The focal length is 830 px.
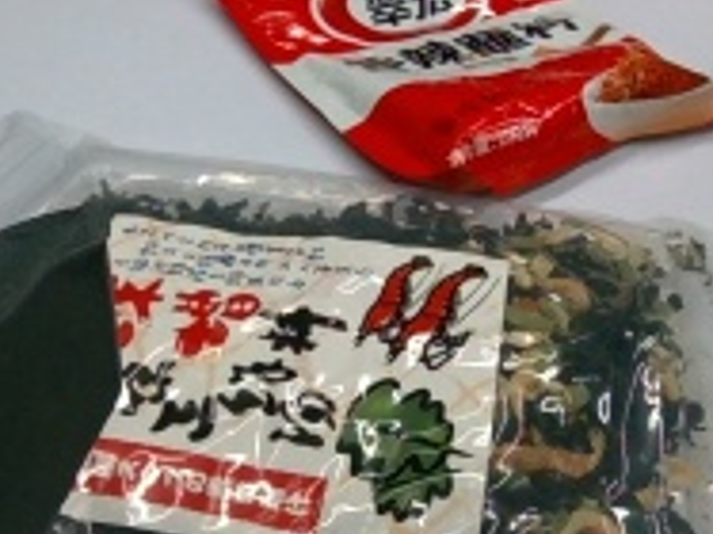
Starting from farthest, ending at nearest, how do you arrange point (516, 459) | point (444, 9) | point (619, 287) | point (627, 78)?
point (444, 9) > point (627, 78) > point (619, 287) > point (516, 459)

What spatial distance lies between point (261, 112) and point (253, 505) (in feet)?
0.609

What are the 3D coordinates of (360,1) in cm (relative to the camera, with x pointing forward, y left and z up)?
(38.9, -0.2, 12.3)

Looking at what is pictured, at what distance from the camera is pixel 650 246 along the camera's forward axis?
25.6cm

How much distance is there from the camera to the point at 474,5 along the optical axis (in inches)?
15.37

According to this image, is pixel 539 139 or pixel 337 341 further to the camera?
pixel 539 139

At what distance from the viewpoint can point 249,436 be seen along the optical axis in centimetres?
19.3

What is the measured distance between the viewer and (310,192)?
27.8 cm

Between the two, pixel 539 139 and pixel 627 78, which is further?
pixel 627 78

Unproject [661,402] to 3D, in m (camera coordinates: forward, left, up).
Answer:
(0.207, -0.078, -0.034)

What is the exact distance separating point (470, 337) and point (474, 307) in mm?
12

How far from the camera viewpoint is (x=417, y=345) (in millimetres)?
211

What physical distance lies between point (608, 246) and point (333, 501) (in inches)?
4.85

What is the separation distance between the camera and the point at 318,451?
0.620ft

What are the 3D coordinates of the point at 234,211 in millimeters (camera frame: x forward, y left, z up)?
(266, 39, 17)

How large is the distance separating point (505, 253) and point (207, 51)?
18.4 centimetres

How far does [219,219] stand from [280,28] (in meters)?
0.138

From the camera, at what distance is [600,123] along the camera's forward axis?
30.3 centimetres

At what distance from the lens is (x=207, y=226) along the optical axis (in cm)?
25.6

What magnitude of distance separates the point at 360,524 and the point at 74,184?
163 mm

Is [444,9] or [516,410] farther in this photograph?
[444,9]

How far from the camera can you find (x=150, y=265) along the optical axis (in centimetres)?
24.0

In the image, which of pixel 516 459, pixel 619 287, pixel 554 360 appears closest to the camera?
pixel 516 459
